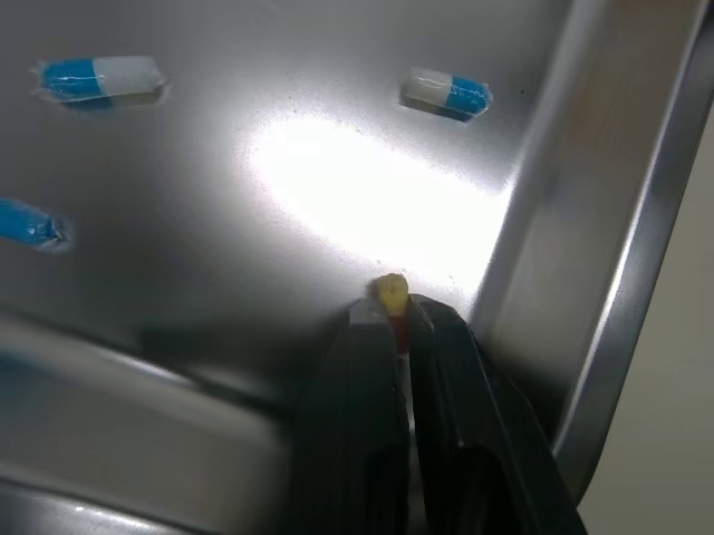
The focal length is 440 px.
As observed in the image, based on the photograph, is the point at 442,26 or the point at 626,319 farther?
the point at 442,26

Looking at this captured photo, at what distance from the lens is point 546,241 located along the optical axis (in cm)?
10.7

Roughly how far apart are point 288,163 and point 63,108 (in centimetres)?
4.9

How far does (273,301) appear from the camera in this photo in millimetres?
101

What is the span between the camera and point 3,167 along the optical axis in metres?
0.091

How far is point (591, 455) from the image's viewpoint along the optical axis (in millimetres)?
88

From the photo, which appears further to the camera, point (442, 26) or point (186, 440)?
point (442, 26)

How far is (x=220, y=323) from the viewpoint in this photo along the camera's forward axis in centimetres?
9.8

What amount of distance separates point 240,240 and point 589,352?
0.257 feet

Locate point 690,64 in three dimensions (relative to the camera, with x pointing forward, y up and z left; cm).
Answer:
(9.8, 4.6, -7.4)

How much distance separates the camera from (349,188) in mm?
105

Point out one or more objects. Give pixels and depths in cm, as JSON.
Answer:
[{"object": "red-yellow capsule", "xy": [391, 292], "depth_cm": 10.3}]

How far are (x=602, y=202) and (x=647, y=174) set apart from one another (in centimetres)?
1.0

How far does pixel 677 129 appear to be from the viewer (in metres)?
0.096

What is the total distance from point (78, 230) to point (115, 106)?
0.093 feet

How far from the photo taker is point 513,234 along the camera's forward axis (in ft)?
0.368

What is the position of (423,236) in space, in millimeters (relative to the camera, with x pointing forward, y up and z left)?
(108, 8, -16)
